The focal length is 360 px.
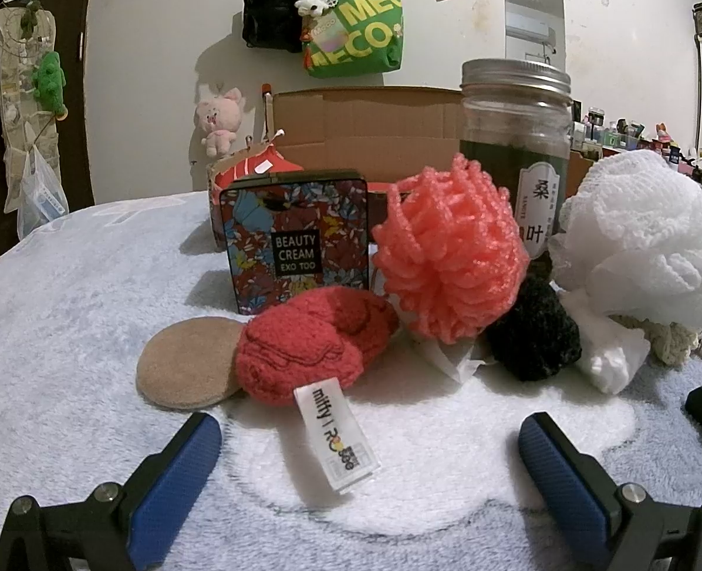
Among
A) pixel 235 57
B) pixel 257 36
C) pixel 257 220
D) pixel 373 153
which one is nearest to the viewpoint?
pixel 257 220

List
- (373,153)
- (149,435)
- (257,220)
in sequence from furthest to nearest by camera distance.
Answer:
(373,153)
(257,220)
(149,435)

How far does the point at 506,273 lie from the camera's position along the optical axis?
9.6 cm

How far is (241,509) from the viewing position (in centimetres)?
8.1

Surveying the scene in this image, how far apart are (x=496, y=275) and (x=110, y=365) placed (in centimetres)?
16.3

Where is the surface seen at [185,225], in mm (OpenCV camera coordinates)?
(-169, -63, 336)

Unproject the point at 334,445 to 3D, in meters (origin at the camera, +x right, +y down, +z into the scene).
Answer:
(-0.005, 0.040, 0.084)

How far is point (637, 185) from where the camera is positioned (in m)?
0.11

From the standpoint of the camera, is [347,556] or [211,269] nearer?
[347,556]

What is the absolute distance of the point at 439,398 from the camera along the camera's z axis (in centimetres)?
12.0

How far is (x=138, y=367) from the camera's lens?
126 mm

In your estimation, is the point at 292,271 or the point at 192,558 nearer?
the point at 192,558

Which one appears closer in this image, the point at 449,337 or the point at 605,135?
the point at 449,337

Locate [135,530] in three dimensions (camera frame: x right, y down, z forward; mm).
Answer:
(-47, 51, 53)

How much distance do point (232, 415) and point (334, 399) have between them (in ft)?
0.14

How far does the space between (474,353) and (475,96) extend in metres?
0.12

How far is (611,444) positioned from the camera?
9.0 centimetres

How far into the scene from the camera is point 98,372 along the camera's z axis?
132mm

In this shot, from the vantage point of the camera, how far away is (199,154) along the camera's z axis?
1.27m

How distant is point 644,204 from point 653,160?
41 millimetres

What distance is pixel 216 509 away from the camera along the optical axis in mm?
80

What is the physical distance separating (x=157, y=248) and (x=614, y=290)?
12.46 inches

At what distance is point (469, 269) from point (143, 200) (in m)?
0.55
